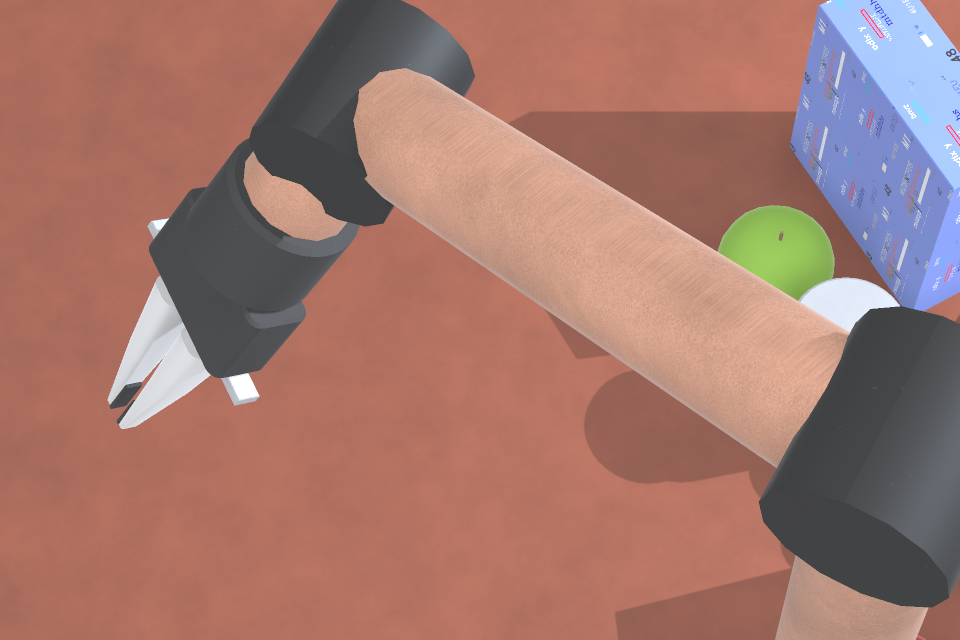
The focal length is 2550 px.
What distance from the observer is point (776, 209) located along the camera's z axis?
1.791 metres

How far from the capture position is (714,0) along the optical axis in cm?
194.5

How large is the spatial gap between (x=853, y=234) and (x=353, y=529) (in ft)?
1.389

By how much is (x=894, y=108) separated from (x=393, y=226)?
15.38 inches

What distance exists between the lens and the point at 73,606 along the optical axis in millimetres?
1744

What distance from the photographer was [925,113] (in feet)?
5.500

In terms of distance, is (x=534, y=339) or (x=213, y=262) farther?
(x=534, y=339)

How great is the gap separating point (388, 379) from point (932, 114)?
0.426 meters

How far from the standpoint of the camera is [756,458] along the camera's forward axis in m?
1.785

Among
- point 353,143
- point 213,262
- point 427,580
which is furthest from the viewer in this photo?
point 427,580

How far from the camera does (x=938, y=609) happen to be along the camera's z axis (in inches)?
68.39

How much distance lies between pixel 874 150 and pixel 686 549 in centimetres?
30.2

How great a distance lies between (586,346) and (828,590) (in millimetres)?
822

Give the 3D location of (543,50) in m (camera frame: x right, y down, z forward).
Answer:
(0.048, -0.203, 1.928)

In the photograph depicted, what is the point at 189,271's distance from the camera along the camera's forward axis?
51.31 inches

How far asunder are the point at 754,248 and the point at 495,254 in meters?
0.712

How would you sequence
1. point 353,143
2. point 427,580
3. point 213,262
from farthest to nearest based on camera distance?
point 427,580, point 213,262, point 353,143

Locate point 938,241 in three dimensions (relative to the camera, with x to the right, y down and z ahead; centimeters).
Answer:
(30.9, -5.3, 172.2)

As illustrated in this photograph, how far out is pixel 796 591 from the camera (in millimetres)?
1053

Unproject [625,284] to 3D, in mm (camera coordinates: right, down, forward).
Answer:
(58, -14, 1019)

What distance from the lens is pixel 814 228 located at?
178.6 cm
